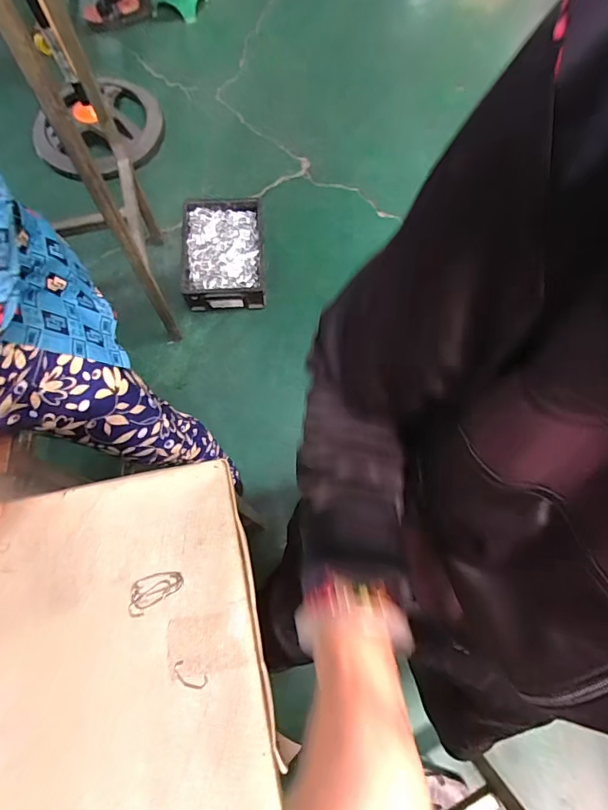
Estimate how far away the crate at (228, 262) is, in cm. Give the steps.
Edges: (223, 200), (223, 309)
True size ≈ 34.8 cm
Size in pixels = 309 - 200 = 109 px
Focal length ≈ 430 px
Depth = focal length × true size / size in pixels = 430 × 34.8 / 109 = 137.3 cm
